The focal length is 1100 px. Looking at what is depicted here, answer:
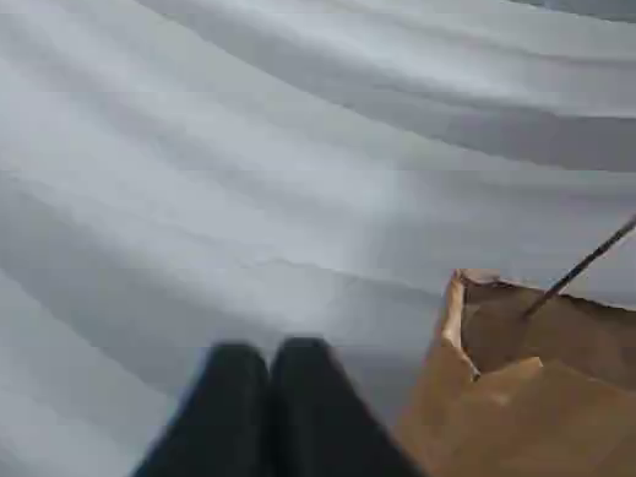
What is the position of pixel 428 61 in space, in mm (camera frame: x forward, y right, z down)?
(1311, 131, -210)

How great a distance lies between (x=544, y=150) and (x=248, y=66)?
14.78 inches

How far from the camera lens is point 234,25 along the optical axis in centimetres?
127.0

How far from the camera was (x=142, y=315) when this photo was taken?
1290 millimetres

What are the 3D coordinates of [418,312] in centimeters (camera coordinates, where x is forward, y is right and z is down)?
(133.0, 11.9, 8.6)

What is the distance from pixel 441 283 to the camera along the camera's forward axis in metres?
1.339

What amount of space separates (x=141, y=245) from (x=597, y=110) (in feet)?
1.841

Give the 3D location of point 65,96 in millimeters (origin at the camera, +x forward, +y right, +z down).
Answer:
(1260, -293, -165)

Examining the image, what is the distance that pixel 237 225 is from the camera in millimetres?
1302

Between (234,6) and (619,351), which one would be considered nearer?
(619,351)

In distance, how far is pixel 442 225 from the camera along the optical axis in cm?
135.0

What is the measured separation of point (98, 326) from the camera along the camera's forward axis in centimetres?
129.4

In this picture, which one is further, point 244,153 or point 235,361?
point 244,153

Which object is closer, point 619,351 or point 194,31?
point 619,351

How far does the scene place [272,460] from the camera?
95mm

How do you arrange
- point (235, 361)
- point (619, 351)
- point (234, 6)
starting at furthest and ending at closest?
point (234, 6) > point (619, 351) > point (235, 361)

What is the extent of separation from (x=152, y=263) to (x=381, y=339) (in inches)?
11.23

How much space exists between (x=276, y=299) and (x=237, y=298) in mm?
47

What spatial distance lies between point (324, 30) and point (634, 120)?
382 mm

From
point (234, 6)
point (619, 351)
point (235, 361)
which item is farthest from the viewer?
point (234, 6)

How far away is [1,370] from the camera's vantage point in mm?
1294

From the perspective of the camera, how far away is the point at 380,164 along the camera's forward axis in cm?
134.8

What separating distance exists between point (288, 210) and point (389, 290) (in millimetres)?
152
